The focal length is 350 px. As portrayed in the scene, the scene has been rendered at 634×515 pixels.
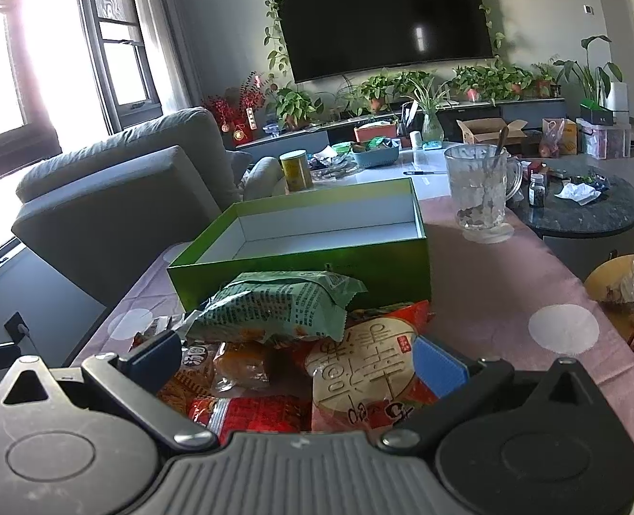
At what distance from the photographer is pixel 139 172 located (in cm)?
59.4

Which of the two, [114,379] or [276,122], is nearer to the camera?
[114,379]

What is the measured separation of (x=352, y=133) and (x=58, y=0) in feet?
6.86

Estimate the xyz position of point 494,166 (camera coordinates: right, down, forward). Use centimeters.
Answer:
(21.7, -10.8, 38.4)

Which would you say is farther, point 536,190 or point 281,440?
point 536,190

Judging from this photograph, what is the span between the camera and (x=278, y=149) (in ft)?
7.91

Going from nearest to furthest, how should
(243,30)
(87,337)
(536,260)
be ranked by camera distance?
(536,260) → (87,337) → (243,30)

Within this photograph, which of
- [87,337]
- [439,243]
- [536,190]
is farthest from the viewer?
[87,337]

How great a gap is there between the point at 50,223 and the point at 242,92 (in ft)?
6.63

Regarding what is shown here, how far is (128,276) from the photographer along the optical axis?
83.9 centimetres

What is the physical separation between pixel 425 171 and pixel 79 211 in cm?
93.0

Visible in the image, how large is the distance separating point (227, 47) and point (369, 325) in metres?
2.63

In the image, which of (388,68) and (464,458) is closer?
(464,458)

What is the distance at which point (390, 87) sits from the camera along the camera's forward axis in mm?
2235

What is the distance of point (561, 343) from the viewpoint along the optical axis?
0.773ft

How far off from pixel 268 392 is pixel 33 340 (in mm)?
1139

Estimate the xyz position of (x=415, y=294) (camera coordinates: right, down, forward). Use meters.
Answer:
(0.092, 0.035, 0.324)

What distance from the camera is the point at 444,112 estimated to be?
2.25m

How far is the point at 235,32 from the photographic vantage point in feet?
7.11

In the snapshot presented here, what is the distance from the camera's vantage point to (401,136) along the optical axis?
130.9 cm

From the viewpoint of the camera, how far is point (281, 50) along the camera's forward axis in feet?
7.35

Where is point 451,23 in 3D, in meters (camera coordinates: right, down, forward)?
(1.019, -1.714, 2.061)

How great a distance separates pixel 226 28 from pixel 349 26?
898 millimetres
